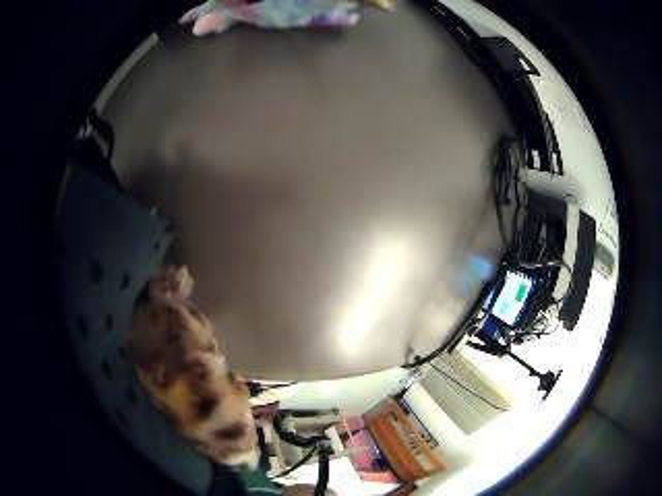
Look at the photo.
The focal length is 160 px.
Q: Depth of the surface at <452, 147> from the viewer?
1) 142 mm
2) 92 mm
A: 2
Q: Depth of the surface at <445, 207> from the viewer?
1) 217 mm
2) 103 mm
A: 2
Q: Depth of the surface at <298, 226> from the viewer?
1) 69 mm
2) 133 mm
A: 1
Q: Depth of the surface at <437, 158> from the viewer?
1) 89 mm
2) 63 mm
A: 1
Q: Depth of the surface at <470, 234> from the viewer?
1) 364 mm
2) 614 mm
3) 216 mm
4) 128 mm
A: 4
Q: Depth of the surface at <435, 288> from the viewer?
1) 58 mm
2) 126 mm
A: 2
